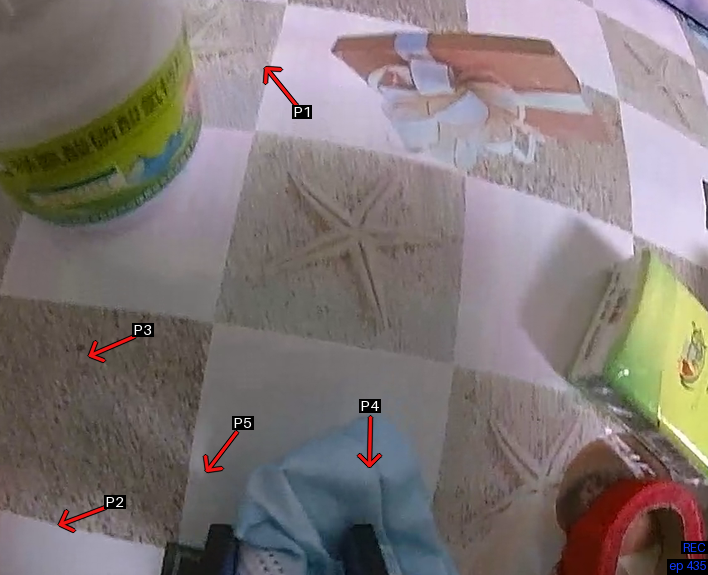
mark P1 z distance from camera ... 159 millimeters
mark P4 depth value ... 116 millimeters
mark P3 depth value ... 124 millimeters
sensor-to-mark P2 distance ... 109 millimeters
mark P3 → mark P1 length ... 108 millimeters
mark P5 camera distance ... 121 millimeters
